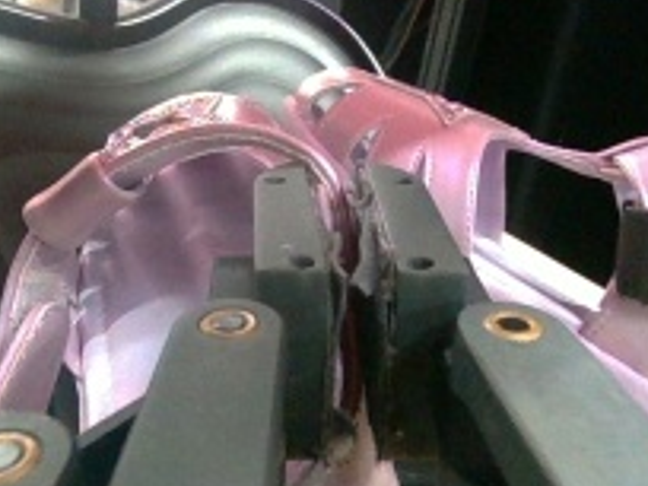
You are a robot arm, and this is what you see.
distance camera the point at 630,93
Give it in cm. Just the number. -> 128.2
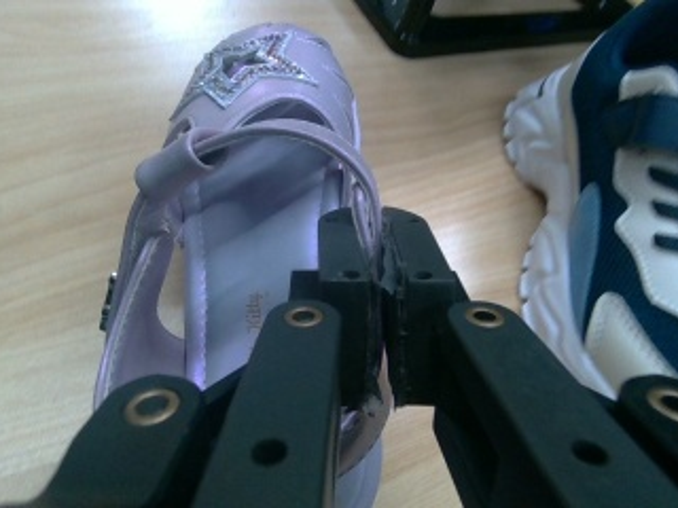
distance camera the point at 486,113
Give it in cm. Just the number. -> 29.4
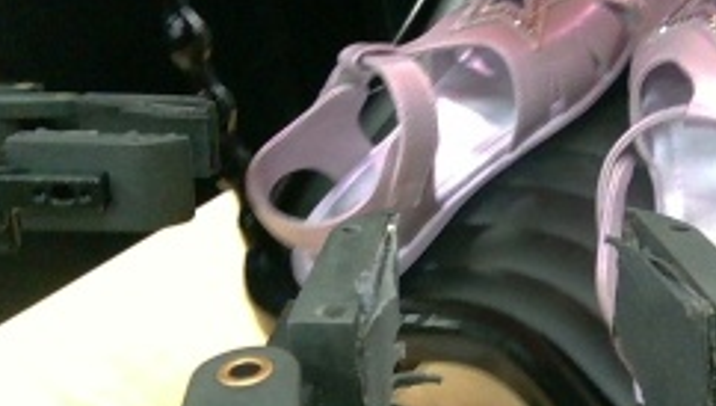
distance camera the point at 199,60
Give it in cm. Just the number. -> 25.0
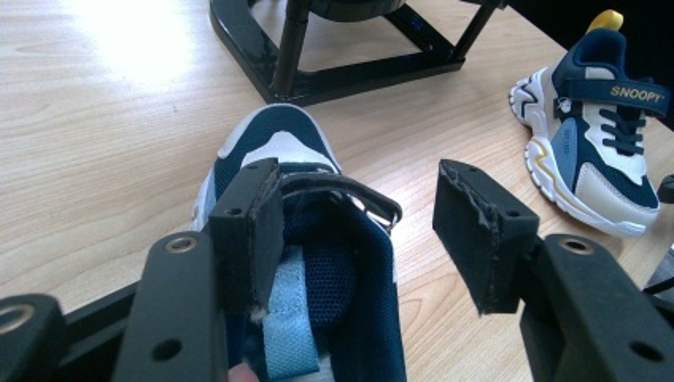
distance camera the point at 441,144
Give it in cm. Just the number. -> 32.8
